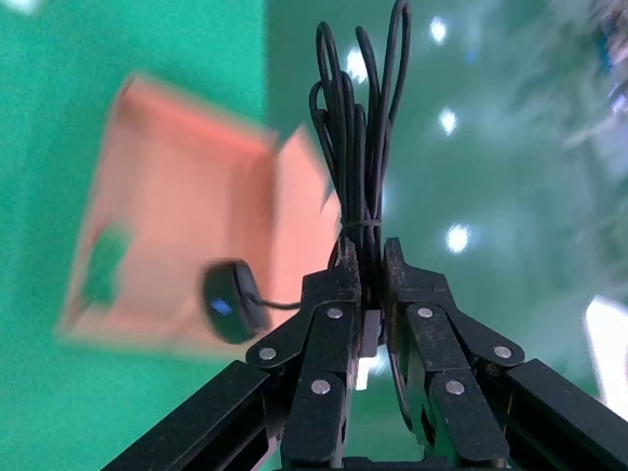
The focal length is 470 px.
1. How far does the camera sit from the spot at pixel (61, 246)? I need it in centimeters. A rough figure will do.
42 cm
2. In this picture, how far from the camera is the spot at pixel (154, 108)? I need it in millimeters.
502 mm
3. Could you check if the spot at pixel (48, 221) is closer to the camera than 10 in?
no
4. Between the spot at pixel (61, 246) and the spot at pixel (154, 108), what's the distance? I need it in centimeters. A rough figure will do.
17 cm
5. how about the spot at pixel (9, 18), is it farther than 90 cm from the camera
no
